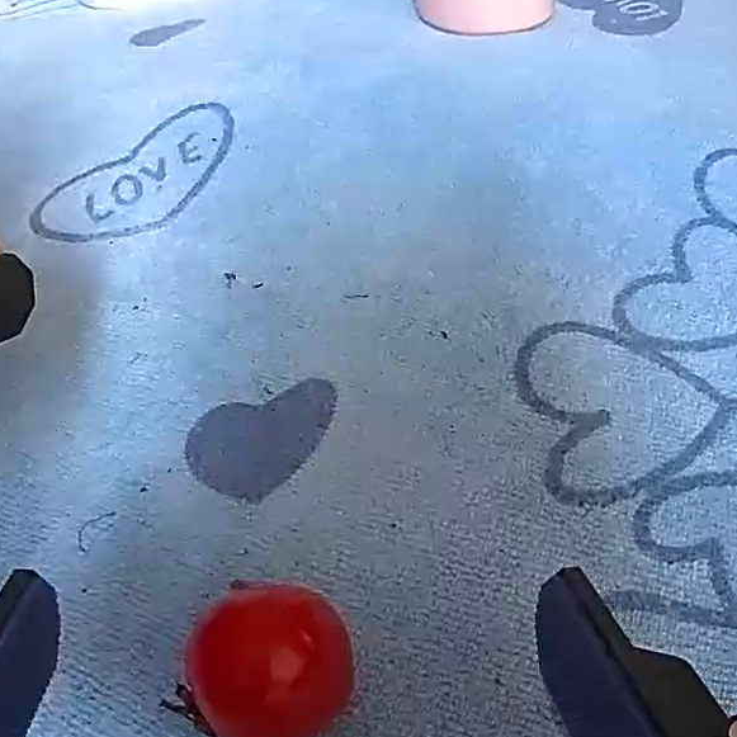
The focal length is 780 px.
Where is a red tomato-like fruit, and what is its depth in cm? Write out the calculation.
Location: (268, 656)
Endpoints: (185, 668), (353, 668)
Size in pixels = 353 − 185 = 168 px
Actual size ≈ 2.8 cm
Depth = focal length × actual size ÷ size in pixels = 780 × 2.8 ÷ 168 = 13.0 cm
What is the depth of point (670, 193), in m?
0.21
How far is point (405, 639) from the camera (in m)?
0.14
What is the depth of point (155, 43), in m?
0.34
